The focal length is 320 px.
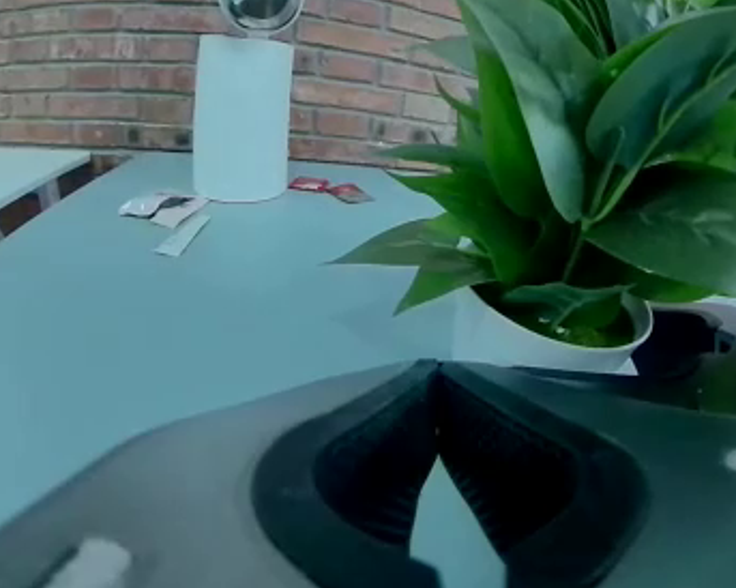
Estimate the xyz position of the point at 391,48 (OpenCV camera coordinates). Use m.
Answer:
(0.030, -0.476, 0.515)

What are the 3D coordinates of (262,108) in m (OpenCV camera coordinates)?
(-0.143, -0.226, 0.365)

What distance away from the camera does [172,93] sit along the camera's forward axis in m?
0.513

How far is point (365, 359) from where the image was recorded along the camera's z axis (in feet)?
0.752

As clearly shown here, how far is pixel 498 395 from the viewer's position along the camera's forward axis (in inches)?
3.36

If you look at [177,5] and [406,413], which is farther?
[177,5]

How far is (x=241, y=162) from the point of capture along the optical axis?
0.390m

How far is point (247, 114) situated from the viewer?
0.360m

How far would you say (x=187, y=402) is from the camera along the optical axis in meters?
0.186

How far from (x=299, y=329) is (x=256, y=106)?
0.293 metres

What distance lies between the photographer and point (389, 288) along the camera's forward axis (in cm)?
30.0

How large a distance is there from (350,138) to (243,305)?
0.485 metres

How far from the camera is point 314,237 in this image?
1.200ft

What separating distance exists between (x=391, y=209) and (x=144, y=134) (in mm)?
528

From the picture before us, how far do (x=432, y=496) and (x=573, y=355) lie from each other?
98 millimetres

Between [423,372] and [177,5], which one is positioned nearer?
[423,372]

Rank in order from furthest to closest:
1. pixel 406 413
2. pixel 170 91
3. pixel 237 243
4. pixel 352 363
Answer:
pixel 170 91
pixel 237 243
pixel 352 363
pixel 406 413

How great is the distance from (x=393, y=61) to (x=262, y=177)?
0.373 m

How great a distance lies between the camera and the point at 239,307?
257mm

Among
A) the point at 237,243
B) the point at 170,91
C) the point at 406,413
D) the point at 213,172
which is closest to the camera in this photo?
the point at 406,413

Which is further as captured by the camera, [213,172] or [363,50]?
[363,50]

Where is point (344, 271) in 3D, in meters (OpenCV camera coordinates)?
(-0.023, -0.021, 0.315)

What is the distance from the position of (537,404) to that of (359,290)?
22.5 cm
